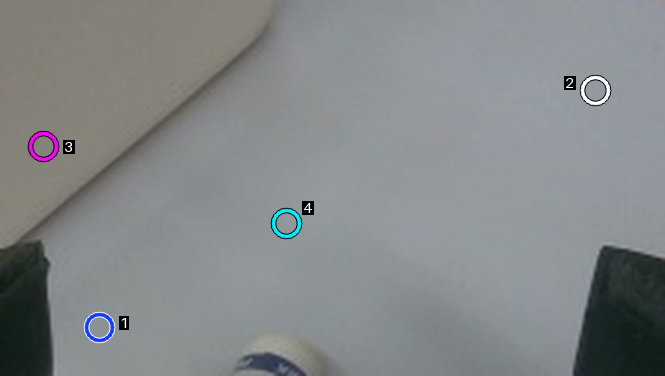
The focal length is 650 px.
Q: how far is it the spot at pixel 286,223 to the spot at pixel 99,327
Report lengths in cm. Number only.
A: 7.8
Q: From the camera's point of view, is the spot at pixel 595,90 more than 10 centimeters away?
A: Yes
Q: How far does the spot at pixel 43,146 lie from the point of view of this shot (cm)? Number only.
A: 21.7
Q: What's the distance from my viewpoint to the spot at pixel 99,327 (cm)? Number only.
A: 21.6
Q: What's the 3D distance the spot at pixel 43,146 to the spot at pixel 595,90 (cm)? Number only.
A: 21.9
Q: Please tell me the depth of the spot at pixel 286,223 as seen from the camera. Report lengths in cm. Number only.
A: 24.3
